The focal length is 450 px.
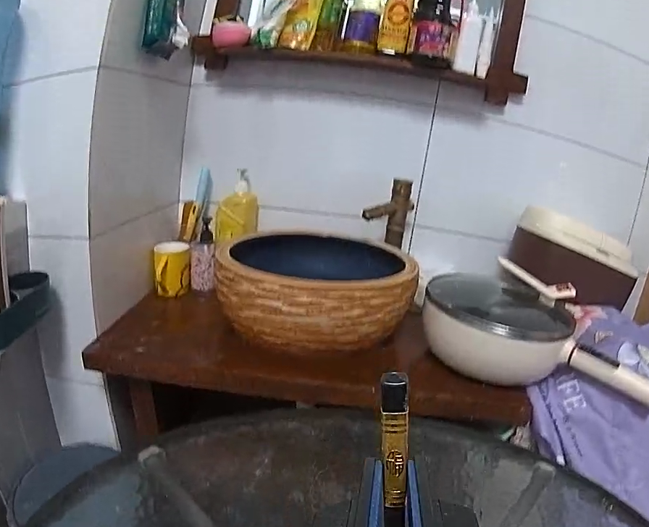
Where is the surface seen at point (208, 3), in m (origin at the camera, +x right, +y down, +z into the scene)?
(-0.312, -0.669, 0.963)

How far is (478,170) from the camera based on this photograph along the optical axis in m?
1.024

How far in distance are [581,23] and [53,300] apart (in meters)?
1.350

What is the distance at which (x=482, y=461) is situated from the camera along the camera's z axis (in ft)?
1.692

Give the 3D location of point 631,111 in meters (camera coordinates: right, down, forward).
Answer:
(0.773, -0.452, 0.926)

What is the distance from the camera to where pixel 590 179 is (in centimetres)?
99.1

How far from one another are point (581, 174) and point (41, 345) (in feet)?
4.334

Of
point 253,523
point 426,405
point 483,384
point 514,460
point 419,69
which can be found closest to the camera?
point 253,523

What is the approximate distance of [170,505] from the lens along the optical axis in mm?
407

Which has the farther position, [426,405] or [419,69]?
[419,69]

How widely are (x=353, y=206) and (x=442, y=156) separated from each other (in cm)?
24.5

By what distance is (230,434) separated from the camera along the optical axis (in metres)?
0.538

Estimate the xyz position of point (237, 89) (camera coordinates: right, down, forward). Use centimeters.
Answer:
(-22.4, -43.5, 103.0)

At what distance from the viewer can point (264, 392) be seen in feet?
2.244

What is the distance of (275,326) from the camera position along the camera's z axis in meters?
0.709

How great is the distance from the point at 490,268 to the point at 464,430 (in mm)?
591

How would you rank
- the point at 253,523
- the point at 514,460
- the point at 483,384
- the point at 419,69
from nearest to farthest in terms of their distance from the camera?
the point at 253,523, the point at 514,460, the point at 483,384, the point at 419,69

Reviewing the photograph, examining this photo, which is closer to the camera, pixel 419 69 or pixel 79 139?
pixel 79 139

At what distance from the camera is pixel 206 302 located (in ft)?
3.137

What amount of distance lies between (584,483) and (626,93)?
0.989m

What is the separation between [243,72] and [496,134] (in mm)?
629

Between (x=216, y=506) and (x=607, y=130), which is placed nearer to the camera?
(x=216, y=506)

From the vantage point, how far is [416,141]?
3.356 ft
